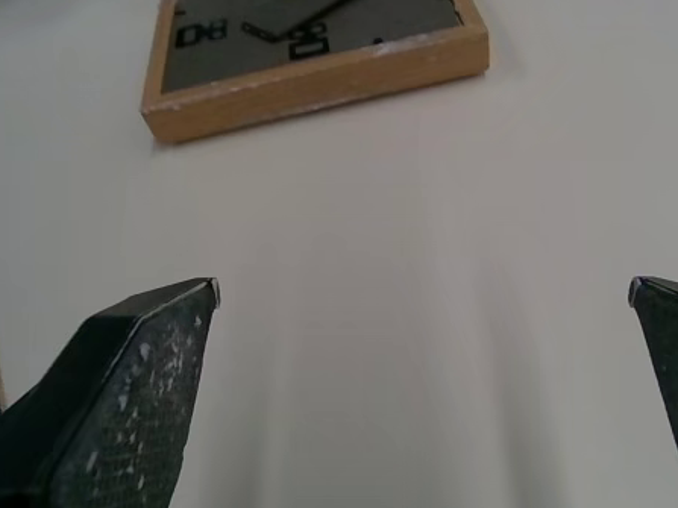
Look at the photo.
What distance separates pixel column 331, row 470 from the camera? Answer: About 0.168 m.
What distance separates pixel column 386, row 373 from the camera? Answer: About 0.181 m.
What distance separates pixel column 190, row 257 from the camera? Answer: About 0.223 m.
What distance separates pixel column 419, row 8 from the camera? Answer: About 0.256 m.
What distance separates pixel column 401, row 467 from the camera? Answer: About 0.164 m.
What distance separates pixel column 144, row 65 from the camera? Answer: About 0.308 m.
Quick check: how far is pixel column 332, row 384 from pixel column 386, row 373? Answer: About 0.016 m.
What's the range from the camera to pixel column 332, row 384? Answer: About 0.183 m.
